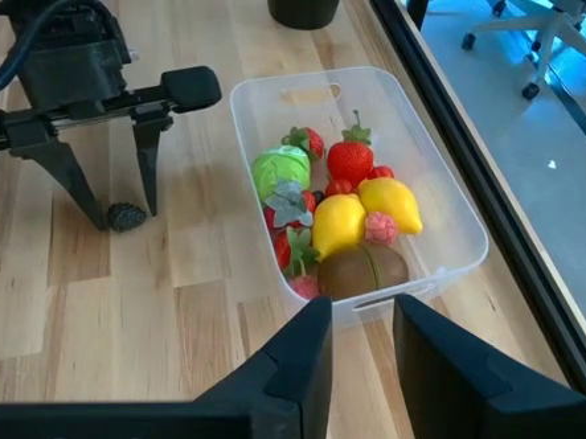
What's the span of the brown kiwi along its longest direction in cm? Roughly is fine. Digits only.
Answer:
6
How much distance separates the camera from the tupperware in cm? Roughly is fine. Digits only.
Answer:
33
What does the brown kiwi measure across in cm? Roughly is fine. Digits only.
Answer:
4
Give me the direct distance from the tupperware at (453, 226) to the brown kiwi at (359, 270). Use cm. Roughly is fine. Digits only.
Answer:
9
